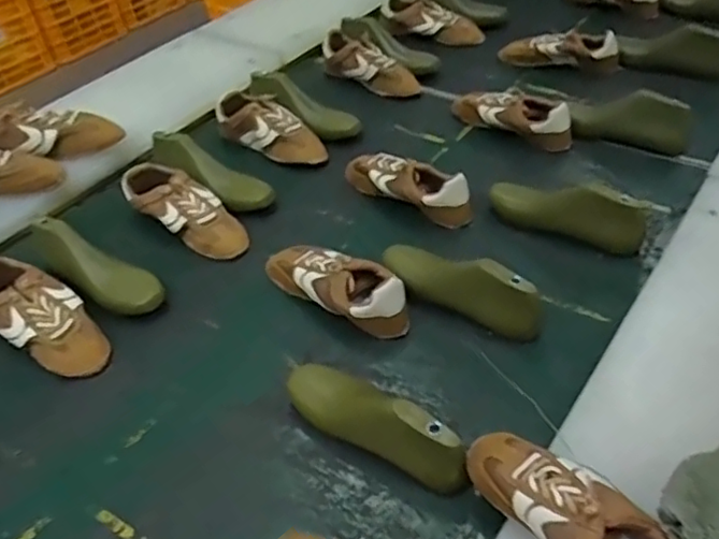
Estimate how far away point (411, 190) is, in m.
0.97
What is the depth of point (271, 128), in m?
1.08
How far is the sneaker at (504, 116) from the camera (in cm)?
114.3
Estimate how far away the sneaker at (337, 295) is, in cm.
86.2
